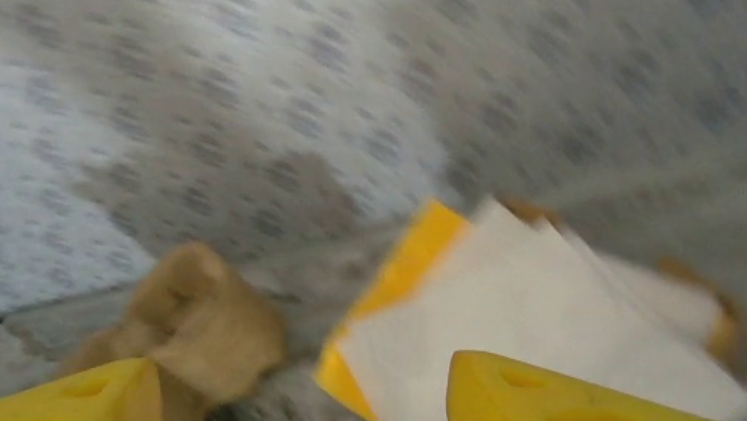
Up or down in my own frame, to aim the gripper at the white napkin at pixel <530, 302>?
down
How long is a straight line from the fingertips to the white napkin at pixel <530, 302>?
42.5 cm
